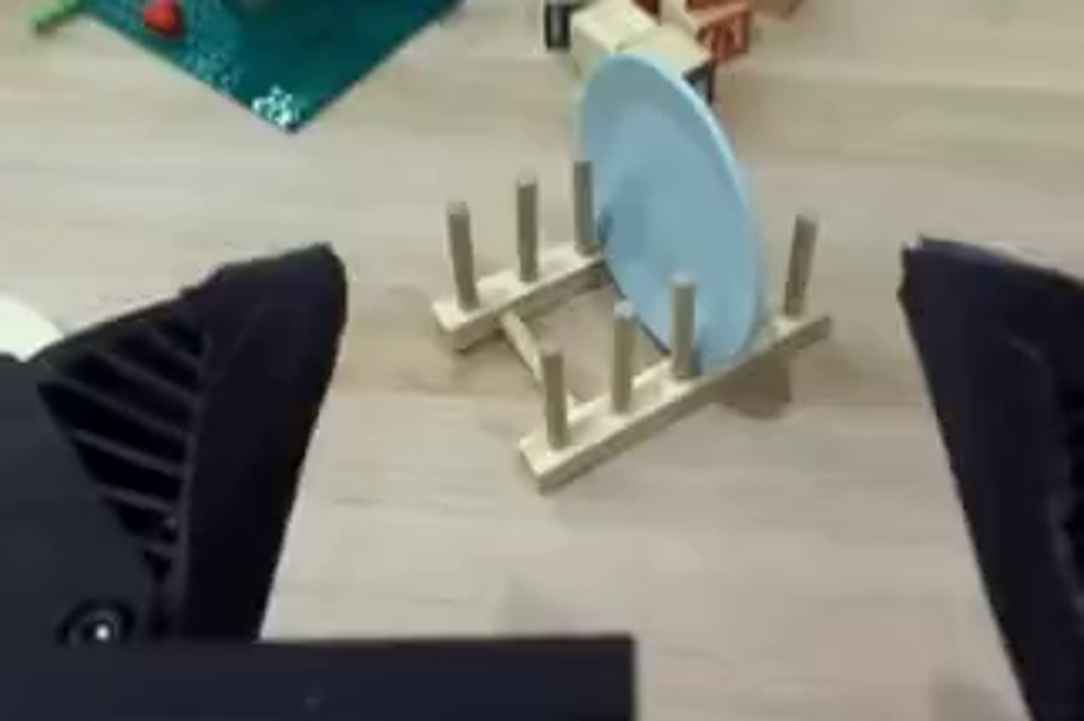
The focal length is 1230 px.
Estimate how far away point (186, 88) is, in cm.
56.2
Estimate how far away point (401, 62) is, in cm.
57.4
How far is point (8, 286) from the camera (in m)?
0.487
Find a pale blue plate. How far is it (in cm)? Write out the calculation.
Location: (672, 196)
Edges: (629, 55), (715, 368)
Apparent size = sqrt((715 - 629)^2 + (368 - 55)^2) = 325 px
True size: about 11.1 cm
Depth = focal length * true size / apparent size = 1230 * 11.1 / 325 = 42.0 cm
